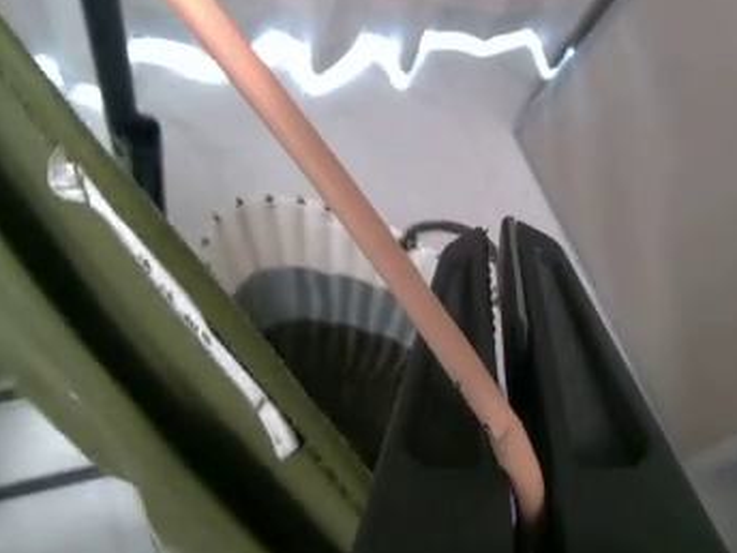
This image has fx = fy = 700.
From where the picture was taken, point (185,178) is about 1.4 m away.
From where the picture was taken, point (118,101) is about 0.5 m away.
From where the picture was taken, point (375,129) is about 1.5 m away.
